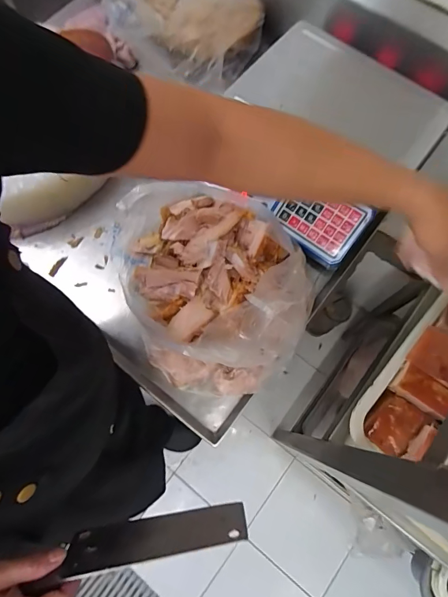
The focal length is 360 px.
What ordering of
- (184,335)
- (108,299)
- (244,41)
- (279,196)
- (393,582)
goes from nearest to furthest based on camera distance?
1. (279,196)
2. (184,335)
3. (108,299)
4. (244,41)
5. (393,582)

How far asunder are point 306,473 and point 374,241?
854 mm

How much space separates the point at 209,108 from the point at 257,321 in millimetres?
216

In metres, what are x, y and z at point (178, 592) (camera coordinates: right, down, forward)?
(-0.152, 0.970, 1.206)

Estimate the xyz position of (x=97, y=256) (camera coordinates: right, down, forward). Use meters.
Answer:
(-0.211, -0.071, 0.607)

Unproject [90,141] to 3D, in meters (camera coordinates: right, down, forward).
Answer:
(-0.124, -0.146, 0.337)

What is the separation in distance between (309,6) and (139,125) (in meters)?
0.555

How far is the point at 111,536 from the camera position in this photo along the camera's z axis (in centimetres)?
39.3

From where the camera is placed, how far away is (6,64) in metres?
0.296

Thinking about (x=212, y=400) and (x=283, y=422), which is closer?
(x=212, y=400)

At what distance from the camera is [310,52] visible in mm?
624

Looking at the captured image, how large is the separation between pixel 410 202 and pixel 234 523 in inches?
14.95

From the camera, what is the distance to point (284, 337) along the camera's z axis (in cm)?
45.7

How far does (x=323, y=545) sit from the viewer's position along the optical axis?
1.213 m

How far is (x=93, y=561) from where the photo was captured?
0.355m

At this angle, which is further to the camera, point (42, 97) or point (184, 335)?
point (184, 335)

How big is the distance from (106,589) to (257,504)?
1.873ft

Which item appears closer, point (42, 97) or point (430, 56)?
point (42, 97)

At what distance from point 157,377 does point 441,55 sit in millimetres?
670

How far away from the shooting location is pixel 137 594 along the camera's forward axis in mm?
1214

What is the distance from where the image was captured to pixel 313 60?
62.8cm

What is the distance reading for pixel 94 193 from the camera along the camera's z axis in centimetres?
62.5

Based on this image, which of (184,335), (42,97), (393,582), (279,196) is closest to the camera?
(42,97)
